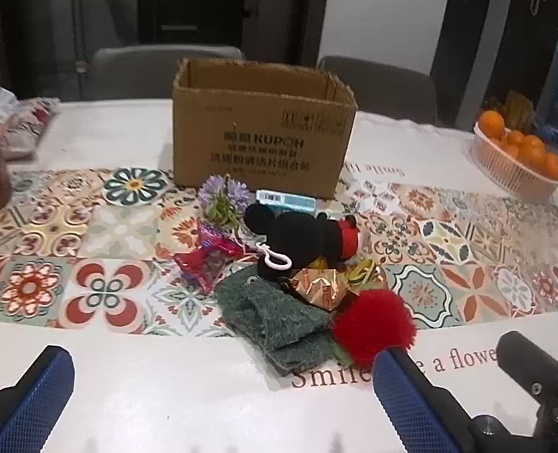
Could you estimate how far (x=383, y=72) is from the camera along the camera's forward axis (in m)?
0.88

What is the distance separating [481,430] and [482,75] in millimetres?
3266

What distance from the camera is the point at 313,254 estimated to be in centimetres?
38.2

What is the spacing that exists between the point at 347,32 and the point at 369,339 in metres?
1.51

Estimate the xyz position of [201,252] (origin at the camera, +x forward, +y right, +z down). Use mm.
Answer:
(371, -80, 27)

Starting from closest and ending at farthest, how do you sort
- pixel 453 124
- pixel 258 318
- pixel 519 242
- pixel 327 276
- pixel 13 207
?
pixel 258 318 → pixel 327 276 → pixel 13 207 → pixel 519 242 → pixel 453 124

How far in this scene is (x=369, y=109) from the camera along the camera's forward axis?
0.89 meters

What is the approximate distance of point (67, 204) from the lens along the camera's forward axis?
0.44 meters

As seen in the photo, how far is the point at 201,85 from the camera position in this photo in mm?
540

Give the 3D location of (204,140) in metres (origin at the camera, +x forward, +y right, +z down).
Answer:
(0.455, -0.093, -0.111)

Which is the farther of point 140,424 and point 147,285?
point 147,285

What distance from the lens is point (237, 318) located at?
12.94 inches

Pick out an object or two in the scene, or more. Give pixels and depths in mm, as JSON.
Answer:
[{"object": "green knitted cloth", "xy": [276, 322], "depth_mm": 308}, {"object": "pink wrapper", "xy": [207, 257], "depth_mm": 382}, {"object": "red pompom", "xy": [373, 327], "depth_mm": 311}, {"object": "open cardboard box", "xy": [264, 130], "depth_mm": 451}, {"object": "purple flower", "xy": [225, 195], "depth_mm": 438}, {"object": "black plush toy", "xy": [299, 230], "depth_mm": 384}]

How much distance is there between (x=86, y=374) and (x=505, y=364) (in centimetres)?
31.9

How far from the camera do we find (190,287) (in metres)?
0.38

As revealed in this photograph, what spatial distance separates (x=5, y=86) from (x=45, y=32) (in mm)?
338

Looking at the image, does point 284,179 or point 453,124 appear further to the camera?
point 453,124

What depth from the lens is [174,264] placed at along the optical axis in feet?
1.30
